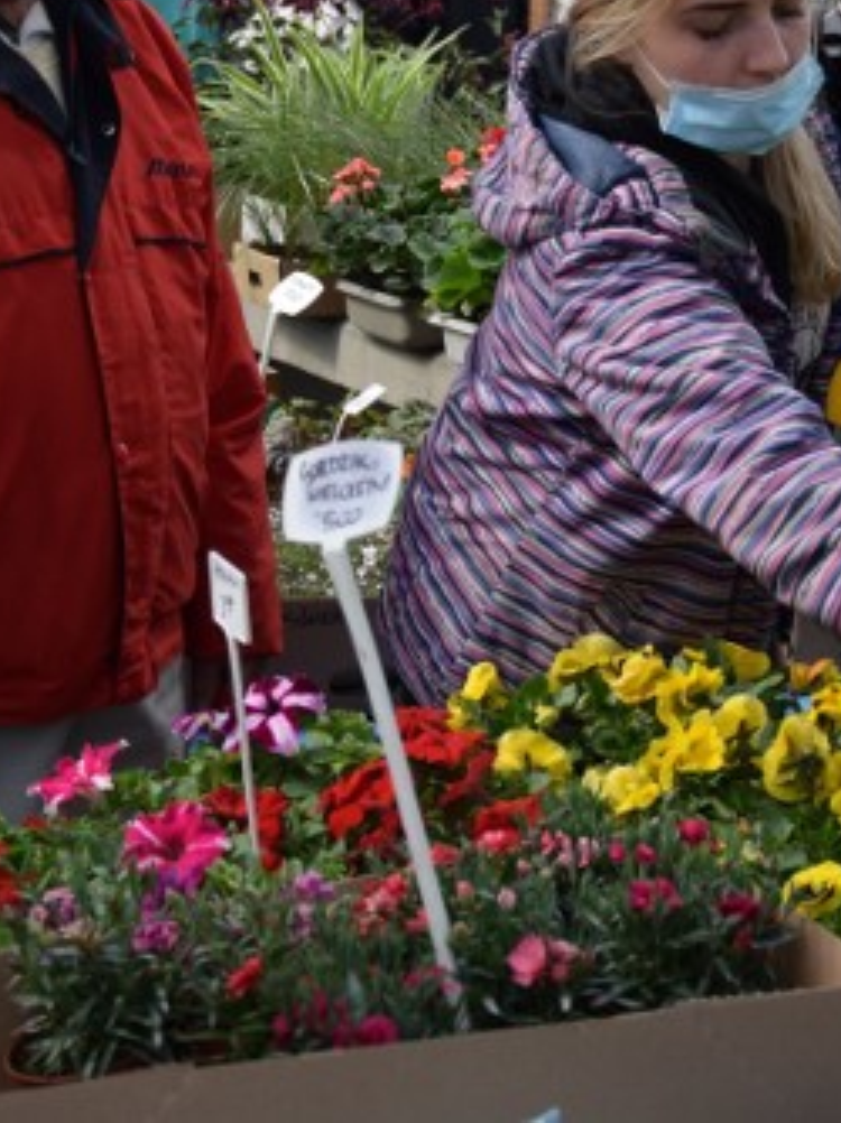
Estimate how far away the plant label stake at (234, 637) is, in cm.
185.4
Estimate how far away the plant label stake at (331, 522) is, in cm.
161.2
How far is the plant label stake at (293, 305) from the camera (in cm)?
408.0
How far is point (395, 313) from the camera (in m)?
5.416
